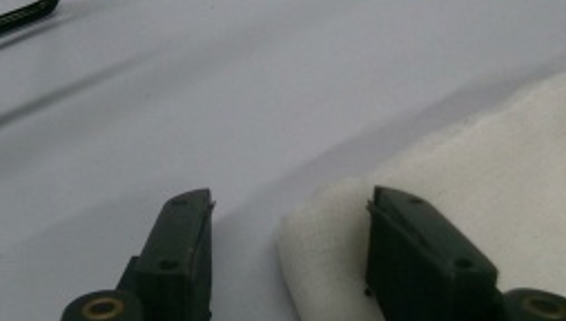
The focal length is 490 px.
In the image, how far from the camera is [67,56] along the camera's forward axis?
0.13 m

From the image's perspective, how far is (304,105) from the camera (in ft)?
0.47

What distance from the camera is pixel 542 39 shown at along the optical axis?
7.13 inches

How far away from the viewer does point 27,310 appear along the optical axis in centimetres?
9.8

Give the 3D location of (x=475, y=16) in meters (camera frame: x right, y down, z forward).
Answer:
(0.066, -0.049, 0.179)

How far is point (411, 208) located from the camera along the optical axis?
0.283 ft

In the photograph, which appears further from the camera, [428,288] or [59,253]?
[59,253]

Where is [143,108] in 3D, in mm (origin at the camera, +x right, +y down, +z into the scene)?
(-38, -14, 129)

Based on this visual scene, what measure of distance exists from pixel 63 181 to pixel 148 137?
2.4 centimetres

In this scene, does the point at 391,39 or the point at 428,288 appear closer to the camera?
the point at 428,288

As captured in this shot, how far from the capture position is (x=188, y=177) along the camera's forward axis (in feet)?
0.40

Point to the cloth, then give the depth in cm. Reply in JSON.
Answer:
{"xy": [549, 190], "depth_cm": 12.0}

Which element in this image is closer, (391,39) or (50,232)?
(50,232)

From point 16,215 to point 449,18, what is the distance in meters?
0.15

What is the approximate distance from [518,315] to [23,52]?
5.13 inches

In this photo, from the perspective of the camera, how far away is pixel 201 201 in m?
0.10

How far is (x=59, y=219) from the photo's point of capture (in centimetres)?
10.9

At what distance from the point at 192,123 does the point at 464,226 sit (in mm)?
72
